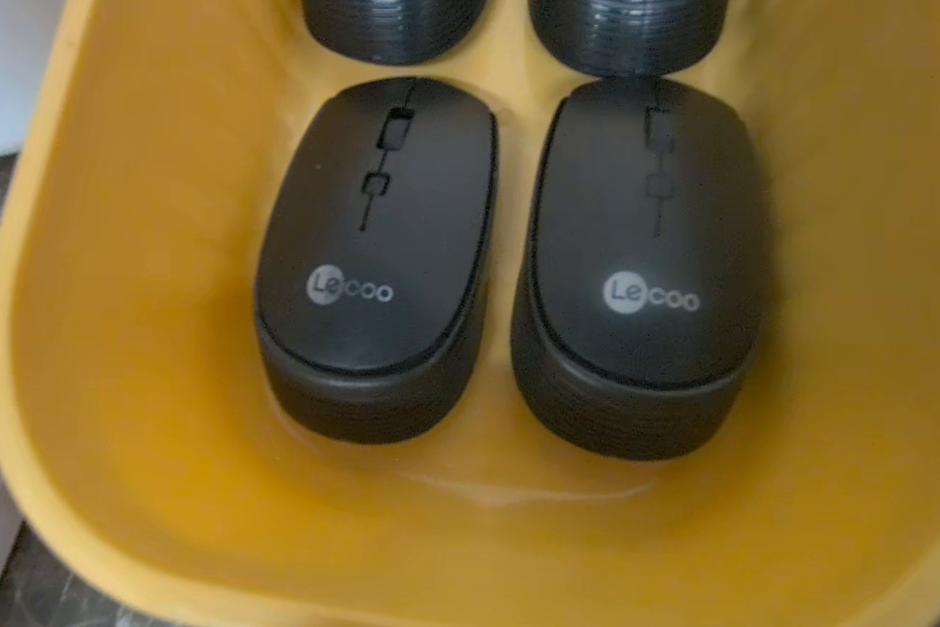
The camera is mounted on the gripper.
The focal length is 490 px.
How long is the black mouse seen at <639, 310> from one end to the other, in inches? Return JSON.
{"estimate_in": 3.6}

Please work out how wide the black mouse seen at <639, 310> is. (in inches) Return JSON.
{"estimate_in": 2.2}

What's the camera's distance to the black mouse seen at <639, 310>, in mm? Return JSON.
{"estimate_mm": 107}

